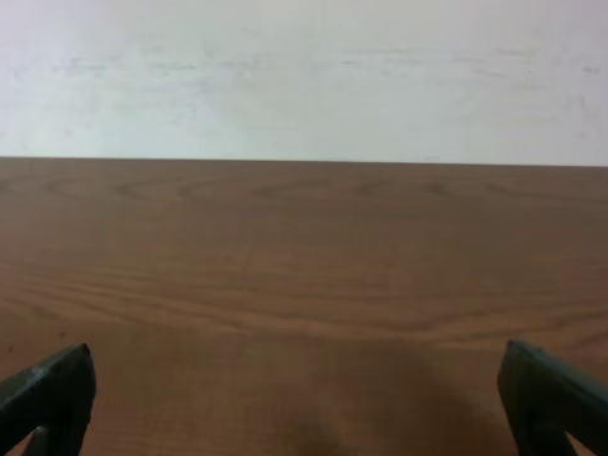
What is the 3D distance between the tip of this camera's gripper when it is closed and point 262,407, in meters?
0.202

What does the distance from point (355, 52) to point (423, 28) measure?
89 mm

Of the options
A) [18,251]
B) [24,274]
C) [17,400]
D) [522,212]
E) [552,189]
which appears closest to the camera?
[17,400]

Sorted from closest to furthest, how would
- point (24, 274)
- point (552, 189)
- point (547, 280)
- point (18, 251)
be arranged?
point (547, 280)
point (24, 274)
point (18, 251)
point (552, 189)

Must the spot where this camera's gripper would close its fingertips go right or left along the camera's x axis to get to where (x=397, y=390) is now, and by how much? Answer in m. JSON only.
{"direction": "right", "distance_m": 0.067}

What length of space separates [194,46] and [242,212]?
250mm

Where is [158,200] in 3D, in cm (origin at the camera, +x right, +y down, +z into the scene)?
(-19.0, -3.6, 53.4)

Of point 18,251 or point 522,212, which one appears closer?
point 18,251

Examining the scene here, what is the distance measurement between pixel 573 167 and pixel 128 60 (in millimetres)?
650

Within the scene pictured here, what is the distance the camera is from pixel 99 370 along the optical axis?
30.4 centimetres

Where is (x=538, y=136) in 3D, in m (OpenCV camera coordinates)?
(0.324, -0.127, 0.571)

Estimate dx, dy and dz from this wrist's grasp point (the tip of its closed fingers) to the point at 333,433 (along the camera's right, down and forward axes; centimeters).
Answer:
(2.1, 9.5, 16.4)

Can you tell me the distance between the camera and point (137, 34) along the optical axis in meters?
0.559

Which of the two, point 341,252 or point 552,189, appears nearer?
point 341,252

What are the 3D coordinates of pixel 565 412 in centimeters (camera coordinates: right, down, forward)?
(4.7, 3.3, 7.4)

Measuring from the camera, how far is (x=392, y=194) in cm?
53.0

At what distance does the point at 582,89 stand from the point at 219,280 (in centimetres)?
51.5

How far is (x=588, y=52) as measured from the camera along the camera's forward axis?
511mm

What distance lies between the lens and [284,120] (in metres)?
0.601

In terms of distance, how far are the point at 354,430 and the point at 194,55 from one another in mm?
513

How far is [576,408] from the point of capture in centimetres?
7.1

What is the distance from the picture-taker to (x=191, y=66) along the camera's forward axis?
0.574 metres

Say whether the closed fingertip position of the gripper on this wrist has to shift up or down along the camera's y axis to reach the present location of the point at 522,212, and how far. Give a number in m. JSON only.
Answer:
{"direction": "up", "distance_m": 0.053}

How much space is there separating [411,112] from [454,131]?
67 millimetres

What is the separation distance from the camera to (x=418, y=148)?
0.600 meters

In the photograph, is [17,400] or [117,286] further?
[117,286]

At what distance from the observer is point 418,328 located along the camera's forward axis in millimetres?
334
